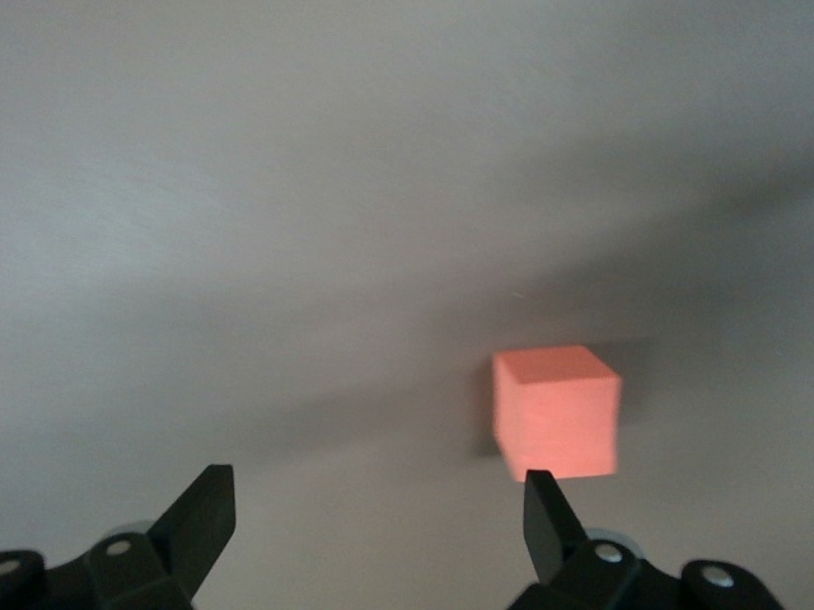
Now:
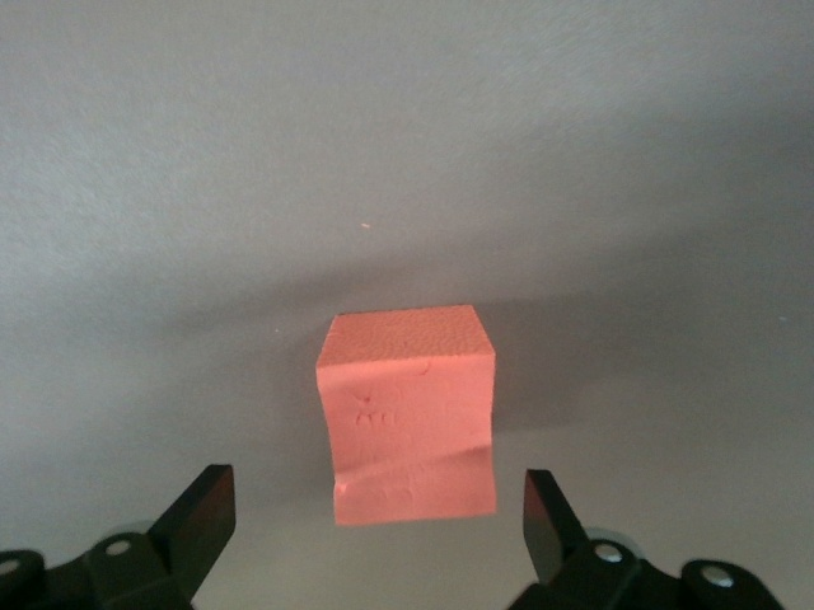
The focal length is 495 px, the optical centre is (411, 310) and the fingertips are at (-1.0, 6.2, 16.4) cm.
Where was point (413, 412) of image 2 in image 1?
[571, 413]
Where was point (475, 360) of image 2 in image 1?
[607, 381]
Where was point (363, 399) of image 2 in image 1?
[544, 407]
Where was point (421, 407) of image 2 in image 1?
[575, 410]
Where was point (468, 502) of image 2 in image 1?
[598, 466]
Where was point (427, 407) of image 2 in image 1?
[579, 410]
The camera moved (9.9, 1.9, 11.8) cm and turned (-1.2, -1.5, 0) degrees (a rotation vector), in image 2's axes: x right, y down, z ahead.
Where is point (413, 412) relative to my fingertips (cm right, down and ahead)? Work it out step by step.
Same point in image 1: (571, 413)
Lens distortion: small
Without the rotation = (571, 413) rotated by (1.2, 1.5, 0) degrees = (585, 403)
Shift in x = 585 - 413 = 172 px
Pixels from centre = 585 - 411 = 174 px
Depth = (focal length * move right - pixels from centre * move ahead) / shift = (495 * 9.9 - 174 * 11.8) / 172 = (4900.5 - 2053.2) / 172 = 2847.3 / 172 = 16.6 cm
Right of the camera = (x - centre x) * depth / focal length = (413 - 411) * 16.6 / 495 = 0.1 cm
Down from the camera = (y - centre y) * depth / focal length = (412 - 310) * 16.6 / 495 = 3.4 cm
Offset = (right, down, depth) - fingertips = (0.1, 3.4, 16.6) - (-1.0, 6.2, 16.4) = (1.1, -2.8, 0.2) cm
If I closed now, would that point be between the fingertips? no
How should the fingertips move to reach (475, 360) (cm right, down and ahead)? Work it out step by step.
Same point in image 1: (607, 381)
Lens distortion: small
Without the rotation = (607, 381) rotated by (1.2, 1.5, 0) degrees = (622, 371)
Shift in x = 622 - 475 = 147 px
Pixels from centre = 622 - 411 = 211 px
Depth = (focal length * move right - pixels from centre * move ahead) / shift = (495 * 9.9 - 211 * 11.8) / 147 = (4900.5 - 2489.8) / 147 = 2410.7 / 147 = 16.4 cm
Right of the camera = (x - centre x) * depth / focal length = (475 - 411) * 16.4 / 495 = 2.1 cm
Down from the camera = (y - centre y) * depth / focal length = (360 - 310) * 16.4 / 495 = 1.7 cm
Offset = (right, down, depth) - fingertips = (2.1, 1.7, 16.4) - (-1.0, 6.2, 16.4) = (3.1, -4.5, 0.0) cm
If I closed now, would that point be between the fingertips? no
